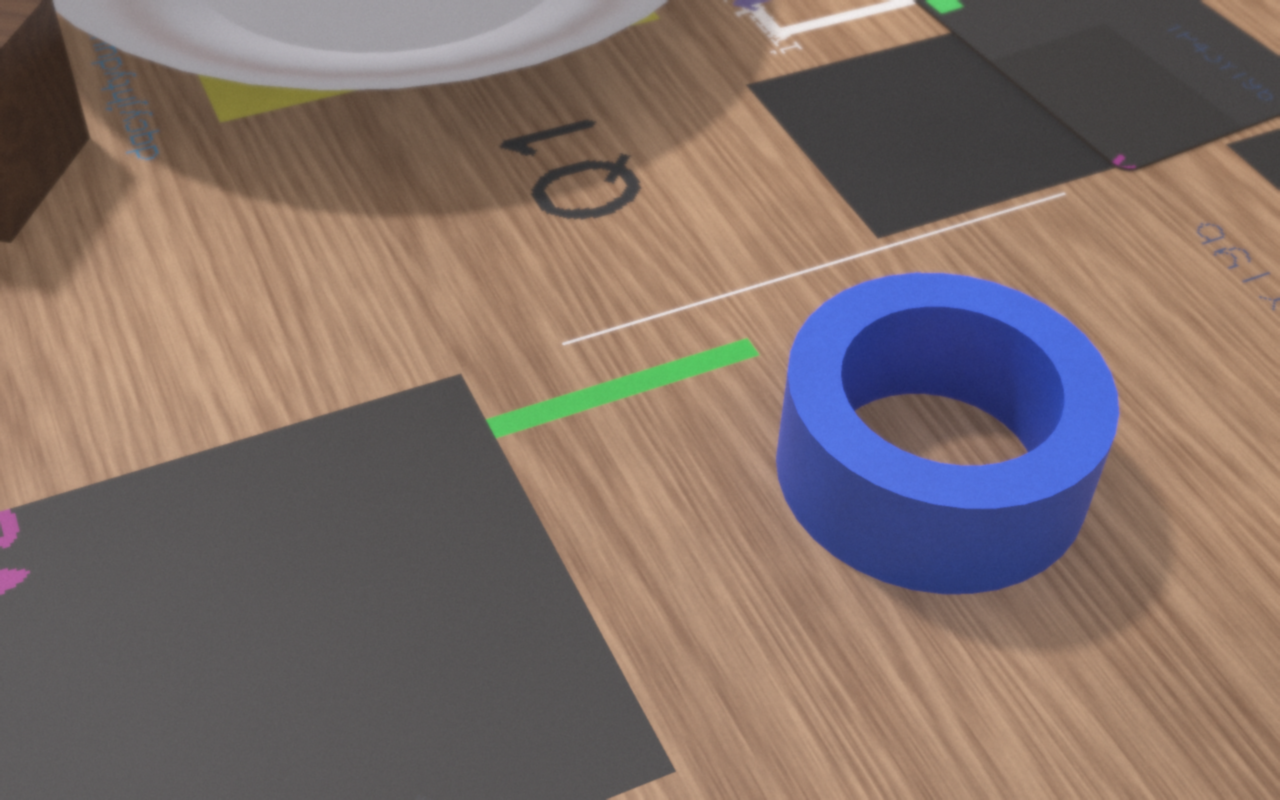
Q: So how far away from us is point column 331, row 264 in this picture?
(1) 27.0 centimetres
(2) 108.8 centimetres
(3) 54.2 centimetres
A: 1
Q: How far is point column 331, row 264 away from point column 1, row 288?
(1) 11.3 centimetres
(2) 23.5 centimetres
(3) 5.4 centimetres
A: 3
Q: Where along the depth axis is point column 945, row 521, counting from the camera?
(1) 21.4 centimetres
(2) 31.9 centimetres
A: 1
